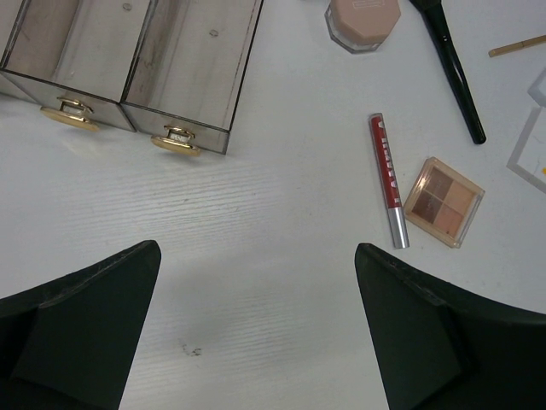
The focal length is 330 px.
**Which side should I shove the tray near column 183, row 128 from, right or left, so it slides out of the frame across the closer side edge?**
right

**After a vertical flip of this frame, where would the pink compact appear: left or right?**
right

